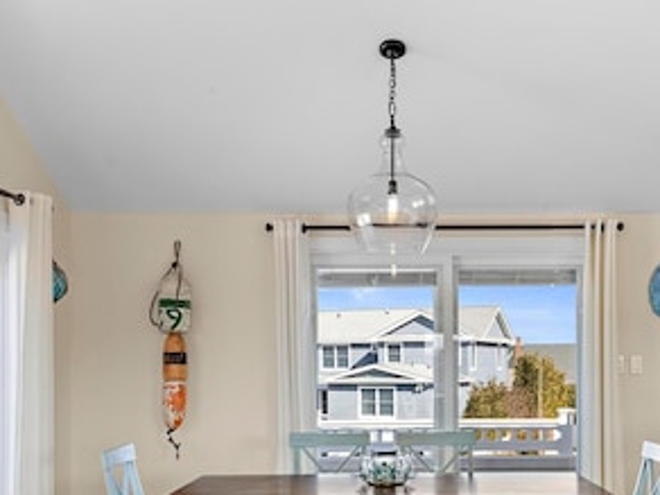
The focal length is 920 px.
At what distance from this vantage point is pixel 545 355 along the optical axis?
218 inches

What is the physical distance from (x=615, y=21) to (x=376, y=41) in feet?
3.37

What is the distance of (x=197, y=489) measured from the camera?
12.7ft

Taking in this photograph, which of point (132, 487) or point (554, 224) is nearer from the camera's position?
point (132, 487)

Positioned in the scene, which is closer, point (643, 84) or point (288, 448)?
point (643, 84)

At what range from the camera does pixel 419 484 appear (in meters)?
3.90

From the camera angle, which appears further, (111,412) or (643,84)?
(111,412)

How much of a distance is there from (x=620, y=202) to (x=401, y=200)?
246cm

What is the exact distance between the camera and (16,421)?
14.9 ft

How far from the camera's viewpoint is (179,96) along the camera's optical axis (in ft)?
15.0

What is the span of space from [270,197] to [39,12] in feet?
5.58

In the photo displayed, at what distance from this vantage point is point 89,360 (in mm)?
5534

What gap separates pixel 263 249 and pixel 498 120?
164 centimetres

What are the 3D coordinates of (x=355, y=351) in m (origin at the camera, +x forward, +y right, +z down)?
(5.60, 0.16, 0.64)

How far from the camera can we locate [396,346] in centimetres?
559

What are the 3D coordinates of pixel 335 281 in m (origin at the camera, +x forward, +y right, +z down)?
(5.64, 0.04, 0.21)

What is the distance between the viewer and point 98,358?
553 cm

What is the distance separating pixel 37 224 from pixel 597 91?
2.82 metres

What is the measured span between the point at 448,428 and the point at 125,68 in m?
2.77

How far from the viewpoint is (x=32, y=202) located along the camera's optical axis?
4728 mm

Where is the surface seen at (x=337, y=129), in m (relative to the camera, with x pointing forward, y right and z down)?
(4.76, 0.05, -0.59)
